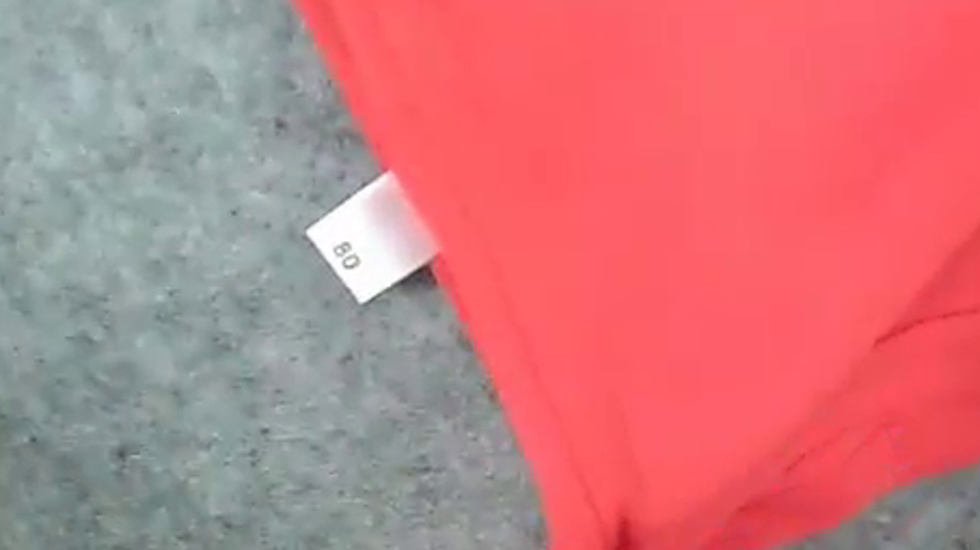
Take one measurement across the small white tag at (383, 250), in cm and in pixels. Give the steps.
Actual size: about 1.6 cm
Edges: (346, 199), (404, 279)
Size in pixels = sqrt((404 - 346)^2 + (279 - 199)^2) = 99 px
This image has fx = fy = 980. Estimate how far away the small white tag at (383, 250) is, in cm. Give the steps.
Distance from the camera = focal length * actual size / size in pixels = 980 * 1.6 / 99 = 15.8 cm
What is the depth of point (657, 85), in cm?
14.5
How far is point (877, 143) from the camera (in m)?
0.151
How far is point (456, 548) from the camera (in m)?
0.192
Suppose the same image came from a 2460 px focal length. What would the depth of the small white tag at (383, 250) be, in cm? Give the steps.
Distance from the camera = focal length * actual size / size in pixels = 2460 * 1.6 / 99 = 39.8 cm
